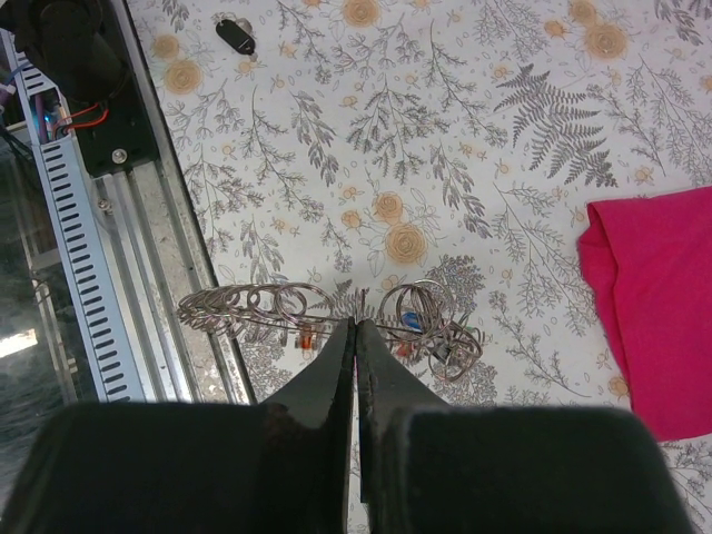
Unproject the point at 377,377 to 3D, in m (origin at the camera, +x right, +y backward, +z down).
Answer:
(0.004, -0.092, 0.022)

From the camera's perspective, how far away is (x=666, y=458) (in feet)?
1.280

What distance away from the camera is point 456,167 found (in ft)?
1.431

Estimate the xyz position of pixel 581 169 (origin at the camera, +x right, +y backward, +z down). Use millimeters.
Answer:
(224, -437, -104)

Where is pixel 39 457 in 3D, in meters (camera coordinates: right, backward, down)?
(-0.024, -0.032, 0.014)

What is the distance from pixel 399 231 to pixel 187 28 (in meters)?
0.317

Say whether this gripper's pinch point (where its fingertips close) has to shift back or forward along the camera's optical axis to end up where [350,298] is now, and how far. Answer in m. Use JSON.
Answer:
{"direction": "forward", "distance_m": 0.263}

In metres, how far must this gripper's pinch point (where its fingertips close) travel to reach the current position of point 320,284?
0.268

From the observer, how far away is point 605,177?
43.6 centimetres

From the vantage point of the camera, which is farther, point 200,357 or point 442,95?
point 442,95

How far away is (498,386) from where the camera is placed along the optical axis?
40.0 cm

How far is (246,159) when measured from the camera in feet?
1.429

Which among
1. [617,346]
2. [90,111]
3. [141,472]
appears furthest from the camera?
[90,111]

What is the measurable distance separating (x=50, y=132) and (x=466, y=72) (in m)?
0.434

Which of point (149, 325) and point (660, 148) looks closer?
point (149, 325)

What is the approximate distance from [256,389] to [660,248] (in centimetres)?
39.8

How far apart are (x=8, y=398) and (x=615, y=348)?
60.2 centimetres

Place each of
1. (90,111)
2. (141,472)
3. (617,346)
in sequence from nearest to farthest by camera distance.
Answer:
(141,472), (617,346), (90,111)

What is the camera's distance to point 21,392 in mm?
442

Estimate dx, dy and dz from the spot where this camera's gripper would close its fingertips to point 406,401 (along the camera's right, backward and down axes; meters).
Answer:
(0.009, 0.070, 0.005)

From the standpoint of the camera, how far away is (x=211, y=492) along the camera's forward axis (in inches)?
1.19

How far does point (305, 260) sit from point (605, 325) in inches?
11.37

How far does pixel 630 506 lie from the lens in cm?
2.9

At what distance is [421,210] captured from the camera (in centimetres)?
42.8

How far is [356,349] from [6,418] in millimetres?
499

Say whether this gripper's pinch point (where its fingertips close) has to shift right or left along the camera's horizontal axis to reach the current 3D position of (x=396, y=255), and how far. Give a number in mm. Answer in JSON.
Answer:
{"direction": "right", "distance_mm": 36}
